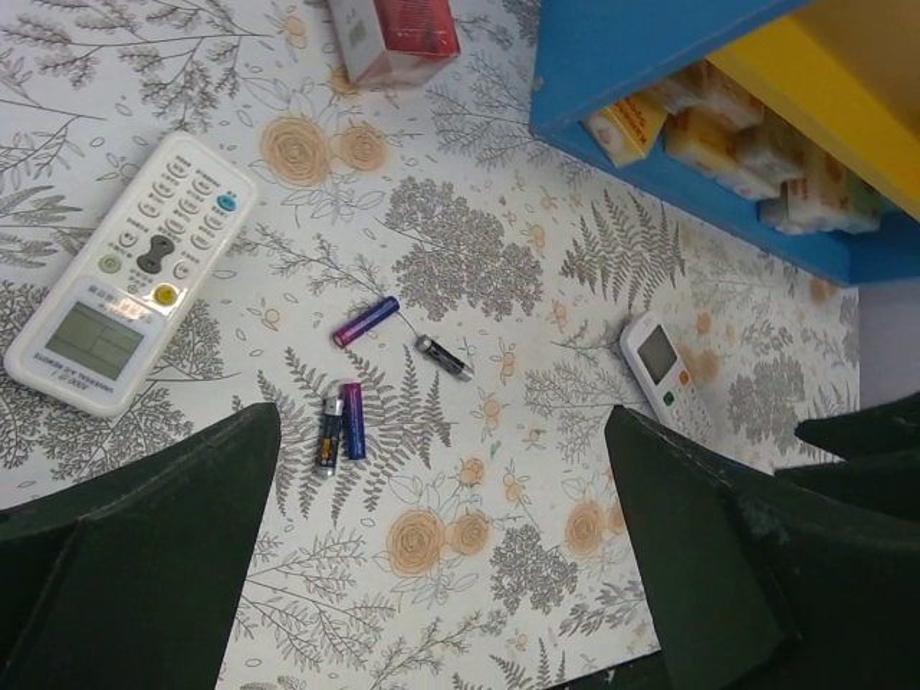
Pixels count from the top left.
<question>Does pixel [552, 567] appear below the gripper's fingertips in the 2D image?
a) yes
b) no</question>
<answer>a) yes</answer>
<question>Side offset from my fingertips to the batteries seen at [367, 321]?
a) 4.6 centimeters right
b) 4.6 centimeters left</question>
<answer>b) 4.6 centimeters left</answer>
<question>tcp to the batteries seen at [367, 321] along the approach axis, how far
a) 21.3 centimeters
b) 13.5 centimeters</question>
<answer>b) 13.5 centimeters</answer>
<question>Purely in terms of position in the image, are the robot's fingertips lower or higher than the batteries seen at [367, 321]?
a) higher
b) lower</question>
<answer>b) lower</answer>
